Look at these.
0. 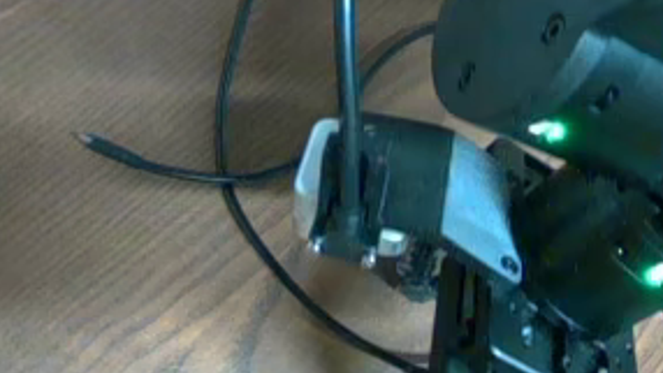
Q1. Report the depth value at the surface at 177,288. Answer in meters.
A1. 0.345 m

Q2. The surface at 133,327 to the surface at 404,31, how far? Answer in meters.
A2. 0.215 m

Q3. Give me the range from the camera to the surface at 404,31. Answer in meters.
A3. 0.420 m

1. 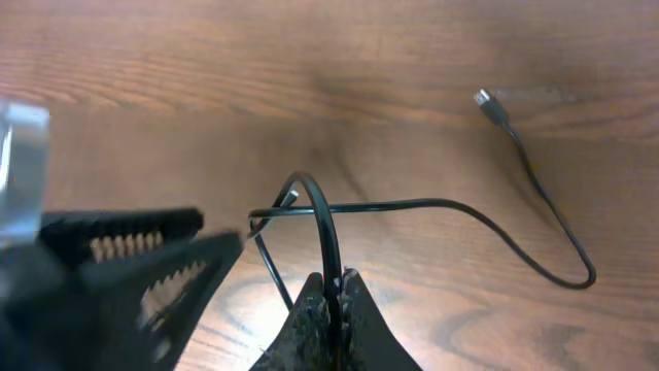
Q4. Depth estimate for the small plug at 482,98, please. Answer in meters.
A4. 0.359 m

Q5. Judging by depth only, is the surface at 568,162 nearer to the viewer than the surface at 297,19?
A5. yes

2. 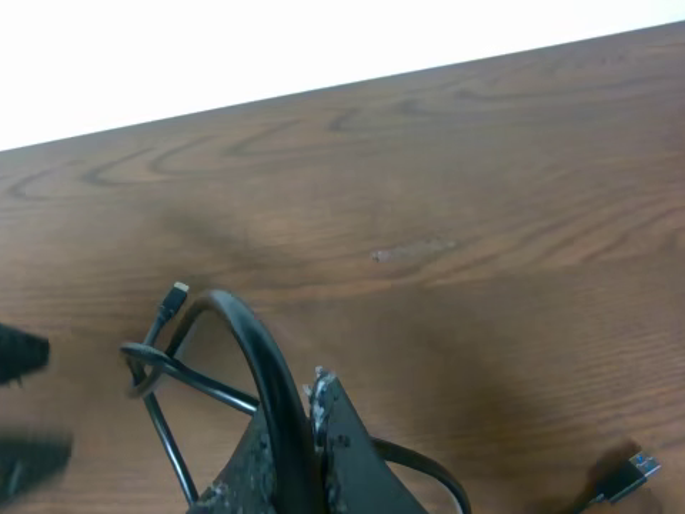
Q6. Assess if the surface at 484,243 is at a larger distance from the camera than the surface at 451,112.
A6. no

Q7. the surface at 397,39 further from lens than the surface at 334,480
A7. yes

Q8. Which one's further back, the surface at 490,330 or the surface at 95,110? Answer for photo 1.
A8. the surface at 95,110

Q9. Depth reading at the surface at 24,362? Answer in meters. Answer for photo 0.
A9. 0.318 m

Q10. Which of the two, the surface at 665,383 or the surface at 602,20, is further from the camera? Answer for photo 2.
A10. the surface at 602,20

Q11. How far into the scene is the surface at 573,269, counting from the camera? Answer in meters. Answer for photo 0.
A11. 0.234 m

